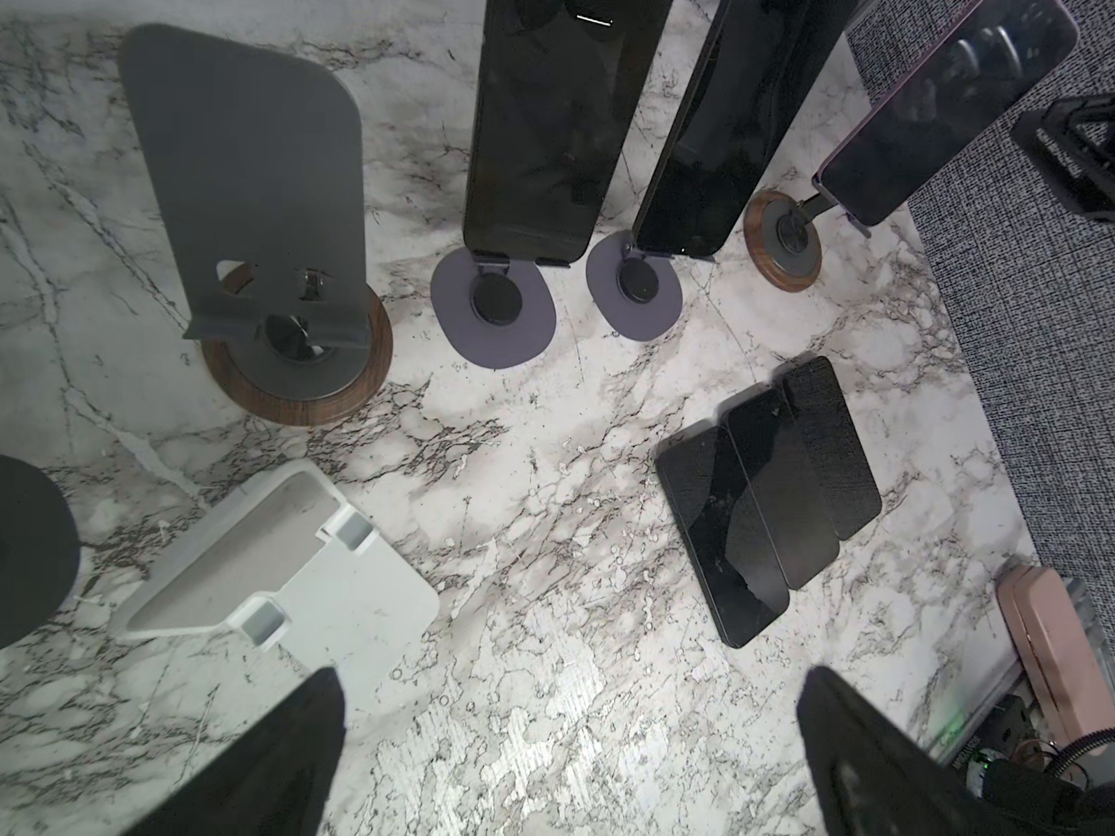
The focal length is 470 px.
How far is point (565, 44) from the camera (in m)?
0.19
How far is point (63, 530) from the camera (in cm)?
21.3
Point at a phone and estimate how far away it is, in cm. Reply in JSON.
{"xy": [1007, 42], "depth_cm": 30.3}
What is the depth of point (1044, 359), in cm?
54.1
